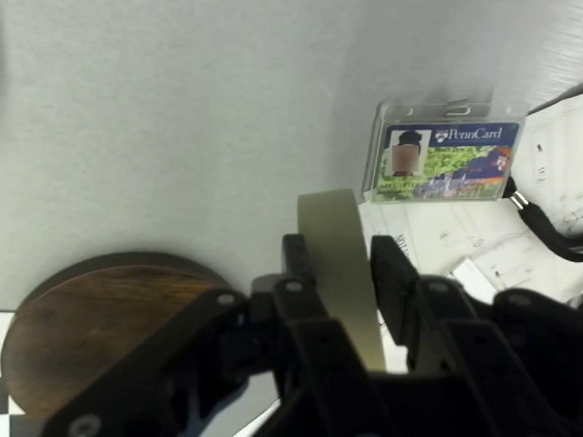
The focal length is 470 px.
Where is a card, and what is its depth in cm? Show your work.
Location: (443, 163)
Endpoints: (376, 163), (510, 160)
Size in pixels = sqrt((510 - 376)^2 + (163 - 160)^2) = 134 px
Physical size ≈ 9.1 cm
Distance from the camera = focal length * physical size / size in pixels = 470 * 9.1 / 134 = 31.9 cm
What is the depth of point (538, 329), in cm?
11.2
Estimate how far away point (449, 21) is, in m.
0.27
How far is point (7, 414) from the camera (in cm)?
34.9
